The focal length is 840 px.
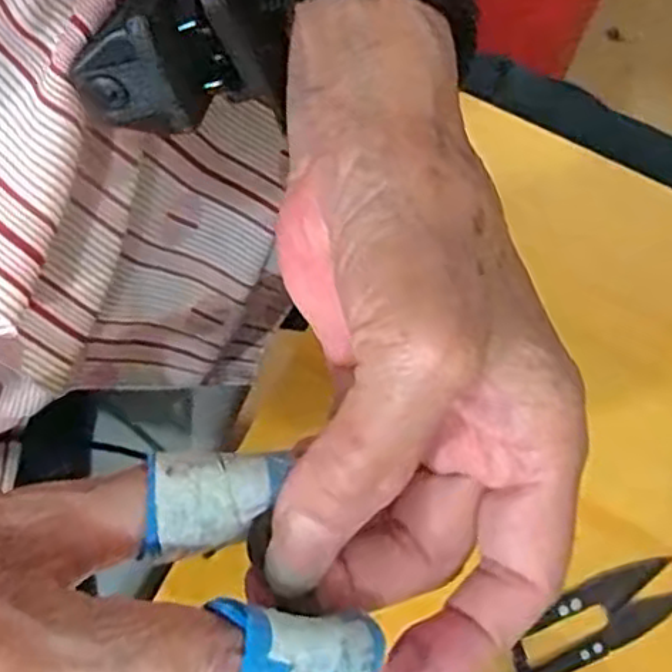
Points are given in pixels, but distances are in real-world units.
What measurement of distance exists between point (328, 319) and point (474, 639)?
82 mm

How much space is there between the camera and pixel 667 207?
34.7cm

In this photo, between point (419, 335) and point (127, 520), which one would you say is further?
point (127, 520)

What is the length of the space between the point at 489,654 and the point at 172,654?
72 millimetres

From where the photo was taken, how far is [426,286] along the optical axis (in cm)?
16.6

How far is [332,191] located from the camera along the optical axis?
18.8cm

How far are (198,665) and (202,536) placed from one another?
0.034 metres

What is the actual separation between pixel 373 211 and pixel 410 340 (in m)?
0.032

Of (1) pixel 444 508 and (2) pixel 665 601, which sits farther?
(2) pixel 665 601

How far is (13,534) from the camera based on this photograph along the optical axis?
0.185m

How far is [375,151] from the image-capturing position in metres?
0.183

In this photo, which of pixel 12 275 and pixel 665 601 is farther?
pixel 665 601

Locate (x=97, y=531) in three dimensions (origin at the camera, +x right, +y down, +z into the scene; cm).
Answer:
(-5.3, 4.3, 18.8)

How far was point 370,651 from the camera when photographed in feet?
0.615

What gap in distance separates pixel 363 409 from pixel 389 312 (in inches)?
0.83

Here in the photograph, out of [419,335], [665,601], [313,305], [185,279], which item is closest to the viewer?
[419,335]

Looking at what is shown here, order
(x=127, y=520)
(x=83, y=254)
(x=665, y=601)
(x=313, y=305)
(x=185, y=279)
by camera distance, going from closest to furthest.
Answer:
(x=127, y=520) < (x=313, y=305) < (x=83, y=254) < (x=665, y=601) < (x=185, y=279)

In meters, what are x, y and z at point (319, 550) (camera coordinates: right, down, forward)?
(-0.004, 0.047, 0.189)

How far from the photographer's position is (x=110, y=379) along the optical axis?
1.127ft

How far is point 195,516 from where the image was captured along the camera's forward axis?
0.192 meters

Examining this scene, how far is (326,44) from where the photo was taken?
0.209 metres

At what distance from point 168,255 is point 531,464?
18.0 centimetres

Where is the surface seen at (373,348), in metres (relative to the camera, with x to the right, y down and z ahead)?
(0.007, 0.002, 0.168)
